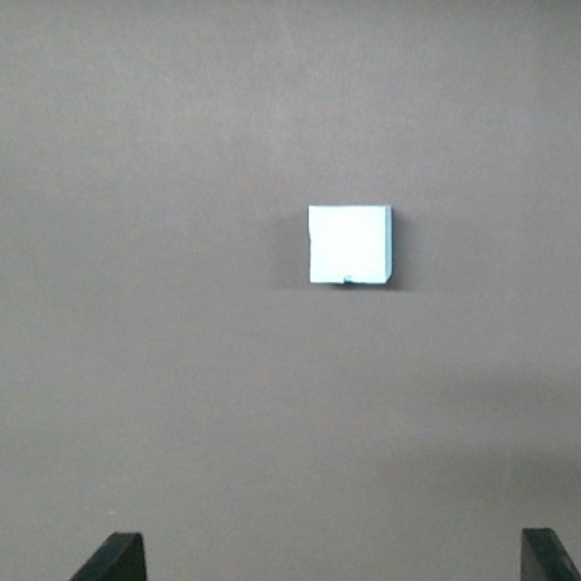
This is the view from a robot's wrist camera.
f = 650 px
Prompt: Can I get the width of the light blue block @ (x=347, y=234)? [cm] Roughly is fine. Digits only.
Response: 6

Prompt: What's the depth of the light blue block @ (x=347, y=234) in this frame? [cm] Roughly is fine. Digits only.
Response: 52

